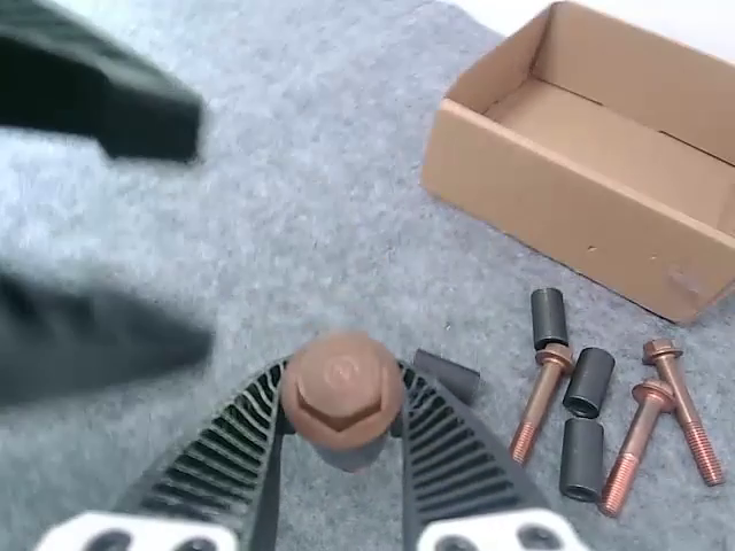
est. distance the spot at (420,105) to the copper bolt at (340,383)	35 centimetres.
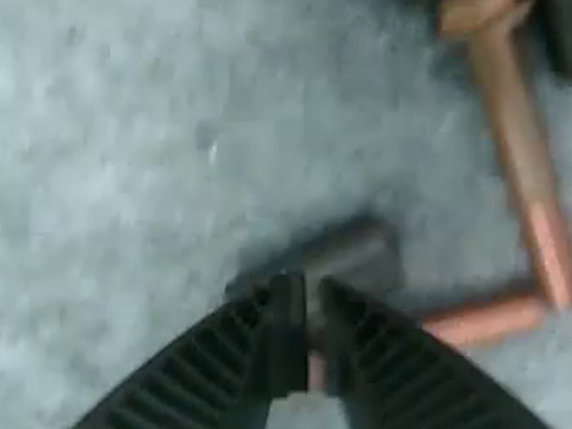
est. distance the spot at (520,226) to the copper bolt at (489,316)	2 centimetres.
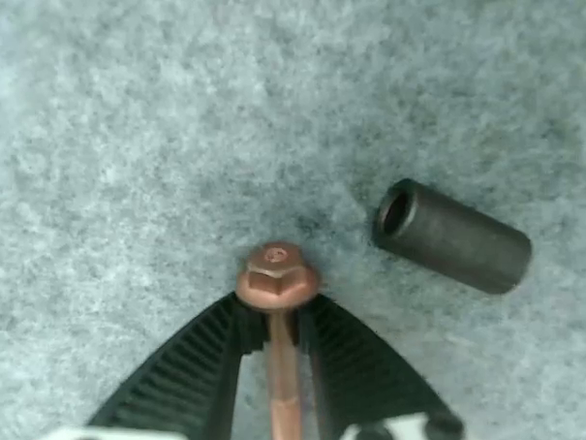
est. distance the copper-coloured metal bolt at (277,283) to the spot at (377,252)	3 centimetres.
